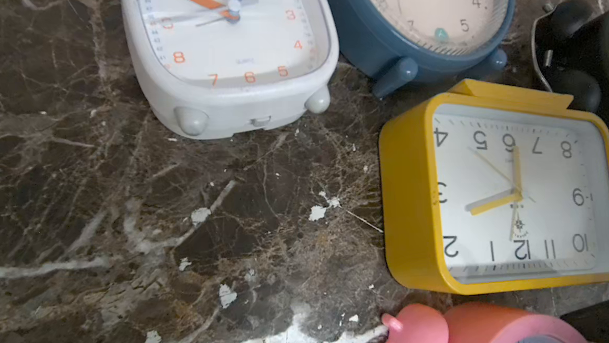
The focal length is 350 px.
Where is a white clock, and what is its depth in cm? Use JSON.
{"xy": [227, 15], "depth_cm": 16.1}
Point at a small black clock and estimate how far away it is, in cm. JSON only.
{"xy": [606, 59], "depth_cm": 22.7}
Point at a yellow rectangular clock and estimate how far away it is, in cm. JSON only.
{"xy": [504, 214], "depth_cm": 20.1}
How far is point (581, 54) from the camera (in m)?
0.24
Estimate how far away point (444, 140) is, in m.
0.20
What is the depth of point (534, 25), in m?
0.26
